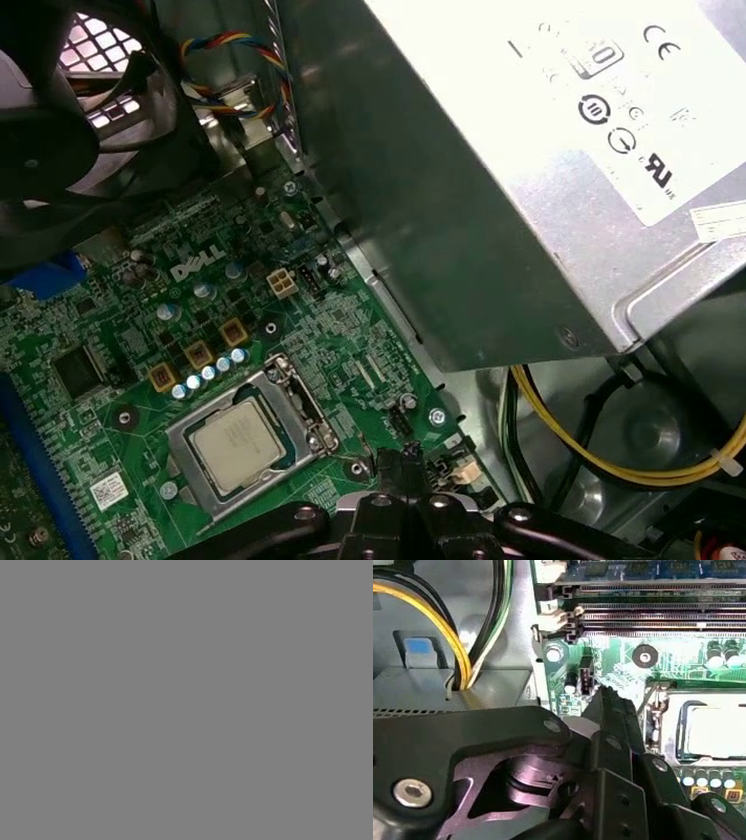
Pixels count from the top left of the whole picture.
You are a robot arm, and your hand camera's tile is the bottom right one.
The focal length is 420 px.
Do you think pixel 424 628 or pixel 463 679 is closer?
pixel 463 679

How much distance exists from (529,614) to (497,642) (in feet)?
0.078

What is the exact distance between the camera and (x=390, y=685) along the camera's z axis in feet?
0.733

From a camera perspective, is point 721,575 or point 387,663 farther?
point 387,663

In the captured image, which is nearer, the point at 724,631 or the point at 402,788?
the point at 402,788

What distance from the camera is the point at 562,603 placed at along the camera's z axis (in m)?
0.181

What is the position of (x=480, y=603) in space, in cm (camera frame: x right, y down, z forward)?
(-3.8, -4.6, 20.9)

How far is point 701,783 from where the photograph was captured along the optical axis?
22.2 cm

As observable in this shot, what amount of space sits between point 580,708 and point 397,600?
0.107m

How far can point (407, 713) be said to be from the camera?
0.648ft

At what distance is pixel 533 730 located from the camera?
4.24 inches

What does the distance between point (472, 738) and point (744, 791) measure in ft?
0.621

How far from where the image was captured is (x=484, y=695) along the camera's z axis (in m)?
0.205

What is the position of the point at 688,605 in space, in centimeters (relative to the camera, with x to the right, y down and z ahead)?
(5.4, -3.9, 17.4)

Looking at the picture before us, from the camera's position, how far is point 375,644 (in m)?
0.234

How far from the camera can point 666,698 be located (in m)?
0.201

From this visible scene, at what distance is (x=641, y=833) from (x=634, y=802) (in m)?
0.011

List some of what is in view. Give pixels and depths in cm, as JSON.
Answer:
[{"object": "cpu", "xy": [721, 729], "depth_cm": 20.2}]
